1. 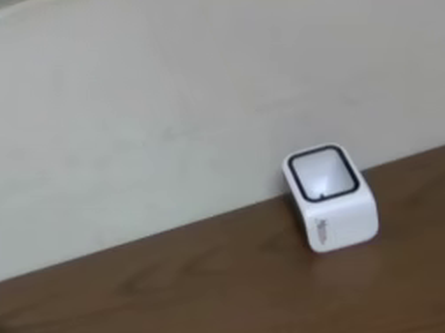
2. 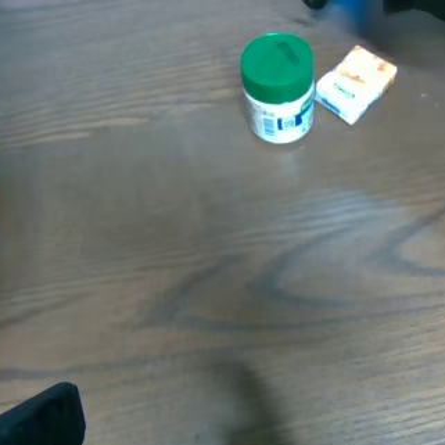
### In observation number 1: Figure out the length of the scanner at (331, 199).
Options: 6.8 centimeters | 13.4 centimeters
13.4 centimeters

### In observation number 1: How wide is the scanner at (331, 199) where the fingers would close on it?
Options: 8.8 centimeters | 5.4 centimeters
8.8 centimeters

